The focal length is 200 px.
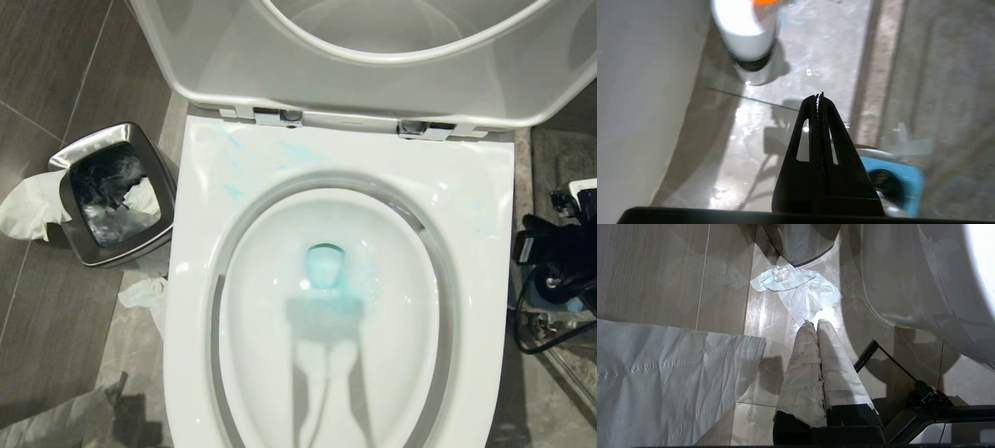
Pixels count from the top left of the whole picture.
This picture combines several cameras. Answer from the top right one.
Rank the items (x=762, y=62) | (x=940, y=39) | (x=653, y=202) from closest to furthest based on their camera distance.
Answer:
(x=762, y=62) < (x=653, y=202) < (x=940, y=39)

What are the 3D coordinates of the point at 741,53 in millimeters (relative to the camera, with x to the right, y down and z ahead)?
(-54, -55, 195)

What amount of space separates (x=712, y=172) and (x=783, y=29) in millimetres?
301

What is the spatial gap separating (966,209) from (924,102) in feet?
0.900

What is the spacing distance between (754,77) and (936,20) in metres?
0.397

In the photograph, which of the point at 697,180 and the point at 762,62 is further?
the point at 697,180

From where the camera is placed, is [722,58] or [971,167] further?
[971,167]

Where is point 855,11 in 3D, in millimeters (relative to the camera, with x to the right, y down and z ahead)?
(124, -206, 419)

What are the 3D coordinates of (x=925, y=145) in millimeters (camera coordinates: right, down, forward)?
(277, 76, 425)

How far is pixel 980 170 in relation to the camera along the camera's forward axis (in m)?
0.456

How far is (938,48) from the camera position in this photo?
1.384 ft

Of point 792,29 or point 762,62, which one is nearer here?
point 762,62

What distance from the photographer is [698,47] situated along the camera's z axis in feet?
1.160

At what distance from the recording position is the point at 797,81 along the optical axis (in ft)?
1.293

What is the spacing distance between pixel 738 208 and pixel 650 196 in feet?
0.491

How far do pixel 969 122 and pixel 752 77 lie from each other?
1.585ft

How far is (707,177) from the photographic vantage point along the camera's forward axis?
362 mm

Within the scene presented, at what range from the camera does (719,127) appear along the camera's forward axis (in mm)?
367

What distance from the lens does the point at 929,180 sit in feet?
1.418

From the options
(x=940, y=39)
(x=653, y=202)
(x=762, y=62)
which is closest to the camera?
(x=762, y=62)

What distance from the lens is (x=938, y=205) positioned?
439 millimetres

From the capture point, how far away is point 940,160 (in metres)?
0.434

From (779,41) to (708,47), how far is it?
0.131 m
